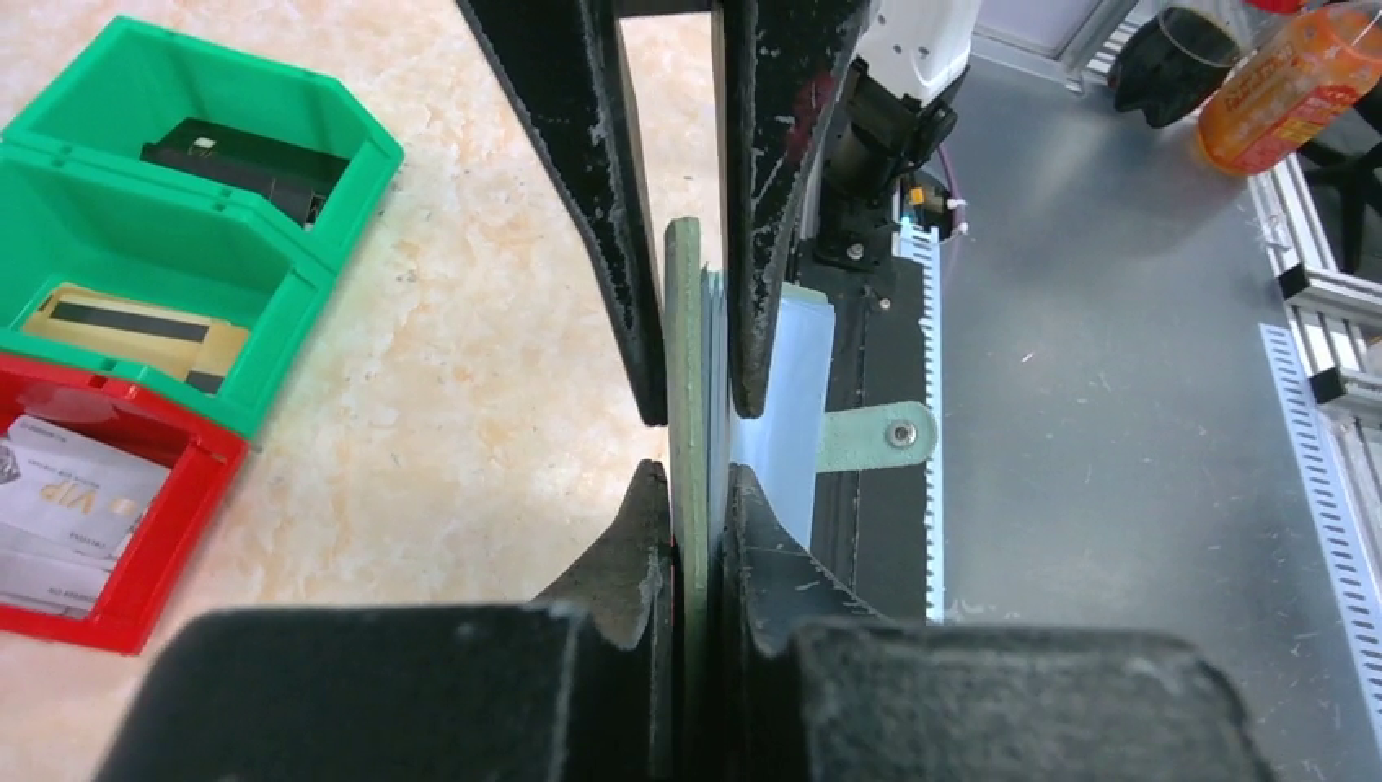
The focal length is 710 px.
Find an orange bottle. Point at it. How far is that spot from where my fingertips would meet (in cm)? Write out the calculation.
Where the fingertips would meet: at (702, 483), depth ≈ 14.9 cm
Orange bottle: at (1312, 72), depth ≈ 67.6 cm
Ahead = object depth − fingertip depth = 67.6 − 14.9 = 52.7 cm
Right of the fingertips ≈ 59.2 cm
Down from the fingertips ≈ -32.8 cm
Total distance = √(ahead² + right² + down²) = √(52.7² + 59.2² + (-32.8)²) = 85.8 cm
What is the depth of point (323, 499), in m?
0.425
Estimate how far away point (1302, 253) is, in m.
0.750
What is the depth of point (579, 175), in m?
0.096
